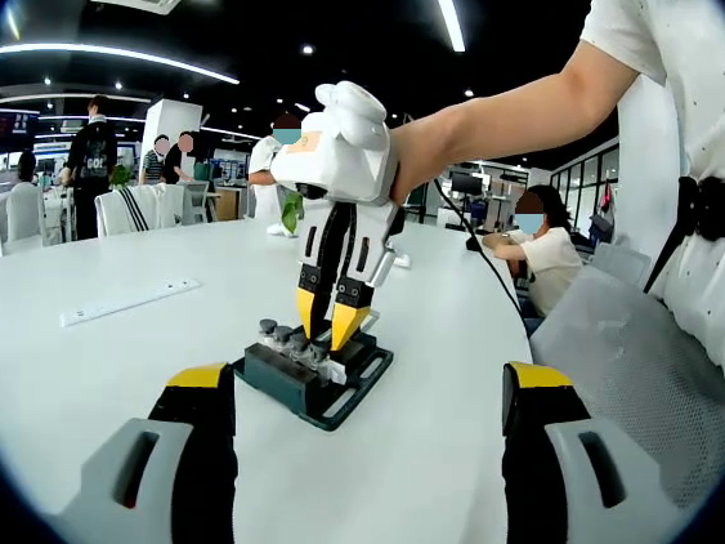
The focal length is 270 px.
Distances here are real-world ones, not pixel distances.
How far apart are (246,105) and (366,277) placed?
6.031 metres

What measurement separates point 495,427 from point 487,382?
3.22 inches

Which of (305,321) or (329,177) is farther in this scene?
(305,321)

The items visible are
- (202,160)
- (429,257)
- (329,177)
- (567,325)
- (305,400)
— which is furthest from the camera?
(202,160)

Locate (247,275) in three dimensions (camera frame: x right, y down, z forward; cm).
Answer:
(-25.1, 1.0, 56.0)

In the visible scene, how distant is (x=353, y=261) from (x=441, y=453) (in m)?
0.189

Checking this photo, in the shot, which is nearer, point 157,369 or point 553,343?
point 157,369

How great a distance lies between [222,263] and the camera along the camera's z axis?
60.1cm

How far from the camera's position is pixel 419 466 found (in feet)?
0.602

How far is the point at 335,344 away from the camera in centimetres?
22.9

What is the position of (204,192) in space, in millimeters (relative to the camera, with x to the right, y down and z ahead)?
(-1862, -896, 2702)

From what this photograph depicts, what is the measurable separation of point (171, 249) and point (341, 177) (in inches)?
28.34

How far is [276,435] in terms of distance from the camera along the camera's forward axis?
7.86 inches

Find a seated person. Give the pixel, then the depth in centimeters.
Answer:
(542, 259), 95.2 centimeters

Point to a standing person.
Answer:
[97, 161]

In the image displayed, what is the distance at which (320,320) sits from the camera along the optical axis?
0.818 ft

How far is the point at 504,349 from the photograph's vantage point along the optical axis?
0.375 metres

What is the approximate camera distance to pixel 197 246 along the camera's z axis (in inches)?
27.60

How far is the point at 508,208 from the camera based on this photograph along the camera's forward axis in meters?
4.536
